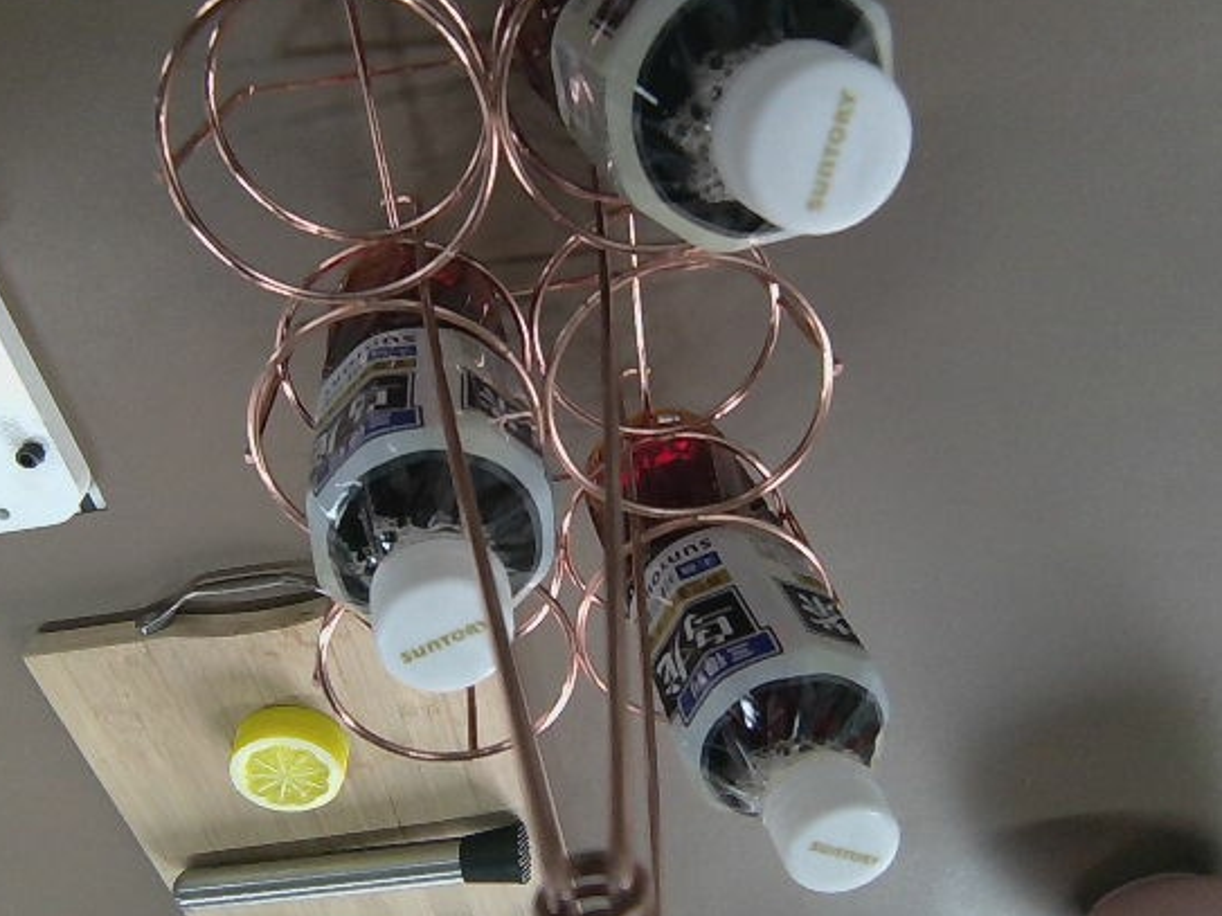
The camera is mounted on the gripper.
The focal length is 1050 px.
the white cap near (428,611) est. width = 2.7 centimetres
the white cap near (428,611) depth (from camera) = 24.7 centimetres
